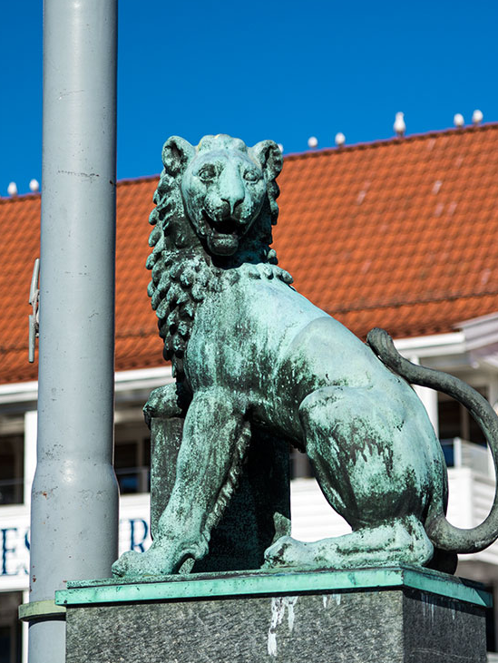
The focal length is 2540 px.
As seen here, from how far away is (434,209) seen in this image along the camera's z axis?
36.2 meters

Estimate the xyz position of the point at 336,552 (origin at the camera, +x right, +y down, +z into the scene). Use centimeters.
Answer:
(26, 67, 765)

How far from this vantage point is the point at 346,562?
25.0 ft

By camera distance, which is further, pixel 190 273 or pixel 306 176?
pixel 306 176

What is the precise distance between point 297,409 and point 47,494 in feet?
5.03

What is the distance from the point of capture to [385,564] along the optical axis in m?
7.36

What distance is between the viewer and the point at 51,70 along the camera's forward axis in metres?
9.89

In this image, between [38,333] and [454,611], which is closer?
[454,611]

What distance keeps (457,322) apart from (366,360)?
24.4 metres

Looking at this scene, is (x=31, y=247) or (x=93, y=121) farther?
(x=31, y=247)

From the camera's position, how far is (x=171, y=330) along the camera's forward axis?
335 inches

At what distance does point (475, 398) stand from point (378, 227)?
28.0 metres

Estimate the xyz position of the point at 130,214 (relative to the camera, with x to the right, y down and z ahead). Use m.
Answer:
(-1.89, -1.86, 40.35)

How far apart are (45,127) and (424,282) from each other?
24111 millimetres

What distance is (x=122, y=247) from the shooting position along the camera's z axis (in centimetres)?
3886

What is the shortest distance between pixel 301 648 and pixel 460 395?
1.26 m

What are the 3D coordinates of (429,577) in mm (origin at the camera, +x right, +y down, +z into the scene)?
(540, 736, 7598)

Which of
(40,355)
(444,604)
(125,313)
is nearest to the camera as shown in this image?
(444,604)

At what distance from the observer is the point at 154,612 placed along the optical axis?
7.70 meters

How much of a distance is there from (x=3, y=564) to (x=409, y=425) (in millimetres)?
29458

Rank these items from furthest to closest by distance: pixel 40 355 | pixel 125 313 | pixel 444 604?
pixel 125 313, pixel 40 355, pixel 444 604

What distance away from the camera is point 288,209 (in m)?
38.3

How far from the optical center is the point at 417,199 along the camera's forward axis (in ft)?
121
